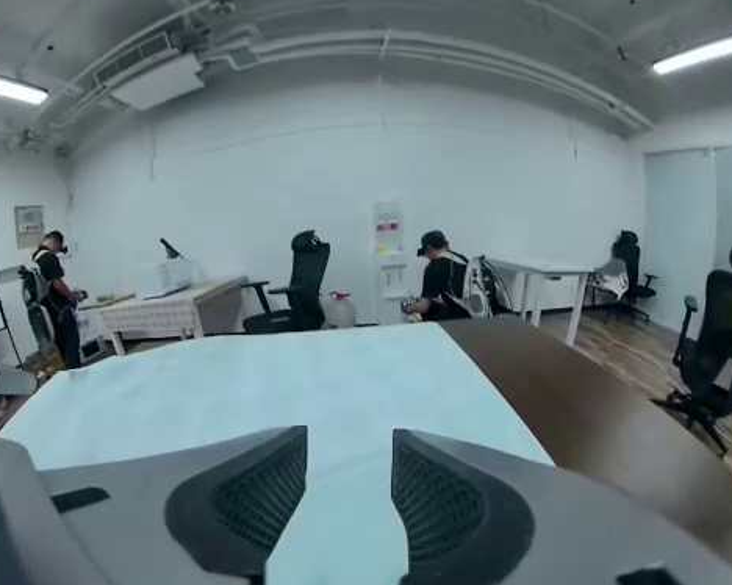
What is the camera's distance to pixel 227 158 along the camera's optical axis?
6.630 ft

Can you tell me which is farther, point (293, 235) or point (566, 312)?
point (566, 312)

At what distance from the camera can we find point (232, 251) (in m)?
2.208

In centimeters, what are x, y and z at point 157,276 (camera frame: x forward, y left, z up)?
(136.9, 151.5, 15.6)

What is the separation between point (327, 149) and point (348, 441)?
2.438 metres

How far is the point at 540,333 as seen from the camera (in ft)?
1.679

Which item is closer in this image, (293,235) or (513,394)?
(513,394)

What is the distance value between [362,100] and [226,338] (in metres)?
2.510

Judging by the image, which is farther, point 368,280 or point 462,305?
point 368,280

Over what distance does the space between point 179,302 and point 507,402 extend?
69.09 inches

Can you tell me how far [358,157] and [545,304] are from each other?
2784 millimetres

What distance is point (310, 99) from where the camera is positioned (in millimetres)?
1978

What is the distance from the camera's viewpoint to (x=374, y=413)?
11.87 inches

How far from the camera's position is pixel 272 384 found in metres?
0.377

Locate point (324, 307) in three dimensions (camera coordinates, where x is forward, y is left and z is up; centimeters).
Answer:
(209.0, 37.2, -13.0)

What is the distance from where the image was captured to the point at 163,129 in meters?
1.843

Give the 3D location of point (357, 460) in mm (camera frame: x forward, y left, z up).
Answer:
(226, 7, -188)

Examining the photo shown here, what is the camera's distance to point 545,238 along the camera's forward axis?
2423 millimetres

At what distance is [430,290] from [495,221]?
140.2 centimetres

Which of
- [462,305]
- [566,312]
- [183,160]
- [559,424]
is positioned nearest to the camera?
[559,424]

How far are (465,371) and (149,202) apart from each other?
128.80 inches

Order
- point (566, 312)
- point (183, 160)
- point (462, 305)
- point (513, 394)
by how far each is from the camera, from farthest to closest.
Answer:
point (566, 312)
point (183, 160)
point (462, 305)
point (513, 394)

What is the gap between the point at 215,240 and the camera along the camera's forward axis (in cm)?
216.8
